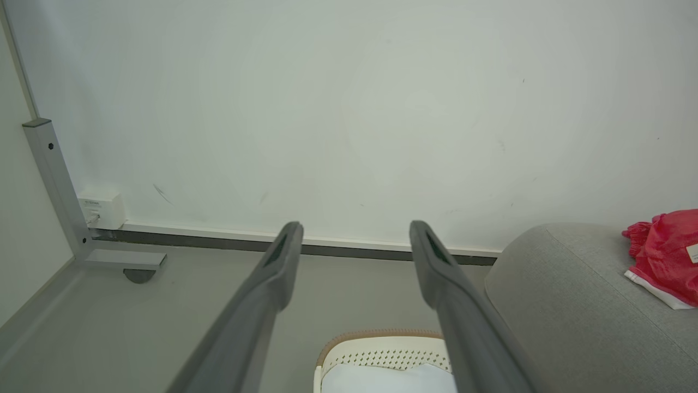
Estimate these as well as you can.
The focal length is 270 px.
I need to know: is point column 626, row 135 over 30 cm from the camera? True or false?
true

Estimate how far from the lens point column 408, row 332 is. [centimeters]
roughly 49.6 cm

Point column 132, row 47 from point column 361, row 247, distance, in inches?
roughly 29.1 in

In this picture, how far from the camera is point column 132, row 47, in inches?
roughly 20.6 in

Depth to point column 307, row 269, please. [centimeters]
roughly 79.1 cm

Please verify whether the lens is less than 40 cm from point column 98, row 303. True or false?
false

